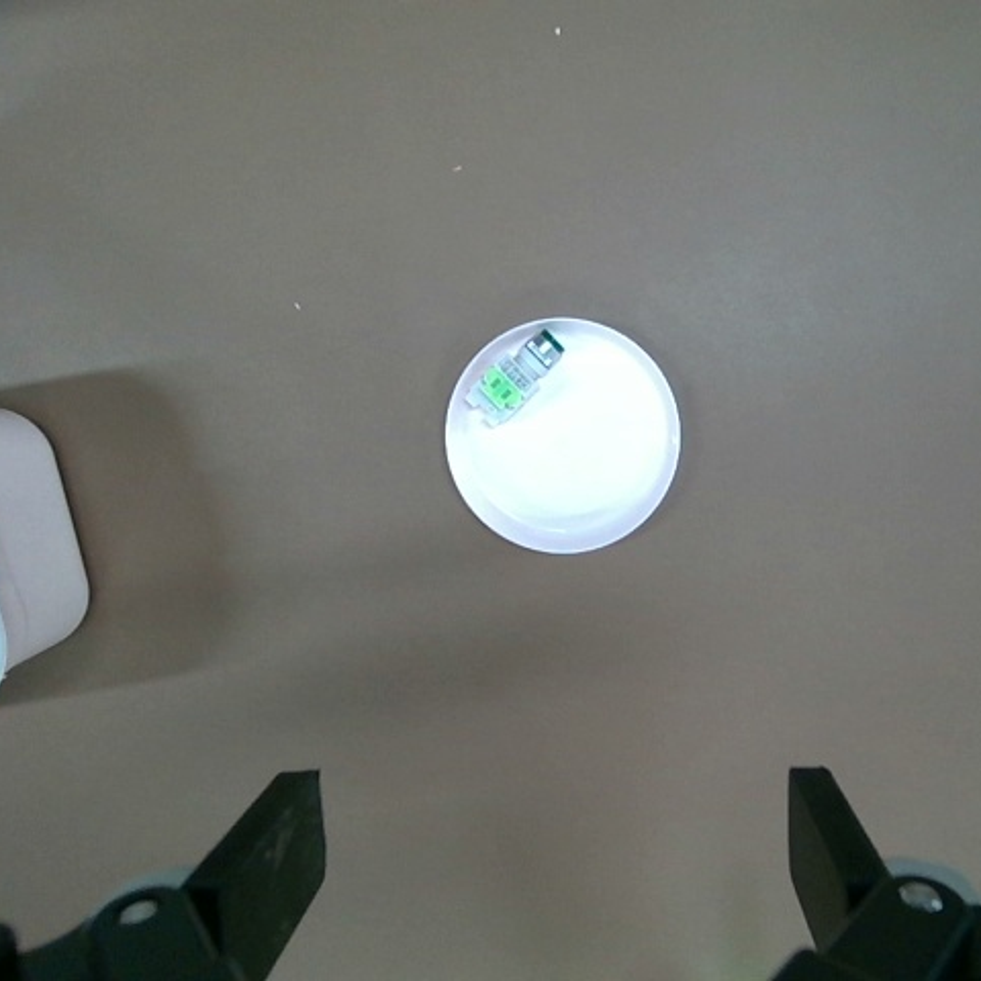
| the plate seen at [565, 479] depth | 64 cm |
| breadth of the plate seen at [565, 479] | 18 cm |
